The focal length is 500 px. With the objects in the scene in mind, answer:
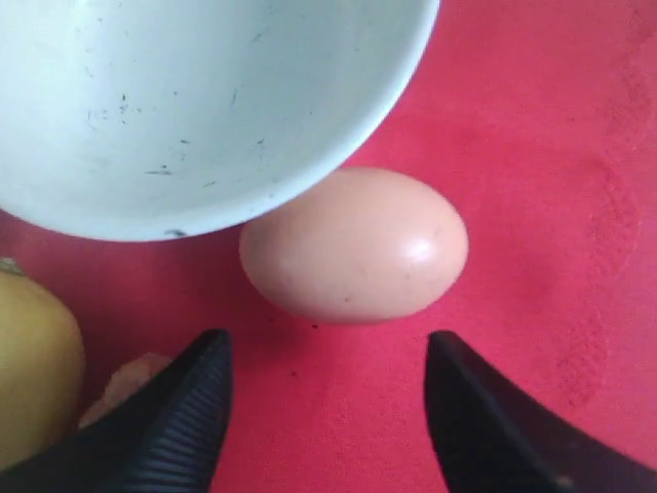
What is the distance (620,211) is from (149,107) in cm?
14.2

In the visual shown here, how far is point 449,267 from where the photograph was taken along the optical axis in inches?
4.75

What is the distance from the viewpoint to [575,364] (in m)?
0.14

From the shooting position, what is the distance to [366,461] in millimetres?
144

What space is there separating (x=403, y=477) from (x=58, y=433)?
90 millimetres

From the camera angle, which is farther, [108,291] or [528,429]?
[108,291]

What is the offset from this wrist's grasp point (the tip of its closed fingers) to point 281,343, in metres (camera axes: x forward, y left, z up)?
(0.030, 0.015, -0.001)

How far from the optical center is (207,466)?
0.329ft

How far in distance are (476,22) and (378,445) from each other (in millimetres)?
130

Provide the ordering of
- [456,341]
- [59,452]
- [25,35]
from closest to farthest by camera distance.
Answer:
1. [59,452]
2. [456,341]
3. [25,35]

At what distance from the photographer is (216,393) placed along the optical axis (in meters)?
0.10

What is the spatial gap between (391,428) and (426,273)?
0.178 ft

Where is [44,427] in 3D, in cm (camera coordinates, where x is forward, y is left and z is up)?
(11.6, 6.4, -4.6)

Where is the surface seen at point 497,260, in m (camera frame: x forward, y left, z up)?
(0.149, -0.050, -0.010)

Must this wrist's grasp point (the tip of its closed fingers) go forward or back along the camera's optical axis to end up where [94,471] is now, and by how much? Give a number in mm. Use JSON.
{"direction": "back", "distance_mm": 56}

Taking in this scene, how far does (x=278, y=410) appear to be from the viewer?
147mm

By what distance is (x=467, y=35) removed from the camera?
0.16 meters

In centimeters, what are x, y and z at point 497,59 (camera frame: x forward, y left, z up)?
(15.6, -5.2, 5.1)

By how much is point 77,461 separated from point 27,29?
0.411 feet

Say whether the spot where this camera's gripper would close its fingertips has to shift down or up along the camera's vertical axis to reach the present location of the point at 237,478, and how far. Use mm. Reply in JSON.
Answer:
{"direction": "down", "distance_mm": 38}

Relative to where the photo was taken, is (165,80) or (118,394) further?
(165,80)

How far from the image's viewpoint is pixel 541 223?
14.9 centimetres

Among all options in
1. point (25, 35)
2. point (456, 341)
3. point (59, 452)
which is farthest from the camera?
point (25, 35)

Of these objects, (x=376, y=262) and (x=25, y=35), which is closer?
(x=376, y=262)

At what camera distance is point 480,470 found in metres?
0.09

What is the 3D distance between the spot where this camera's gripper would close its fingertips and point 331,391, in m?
0.03
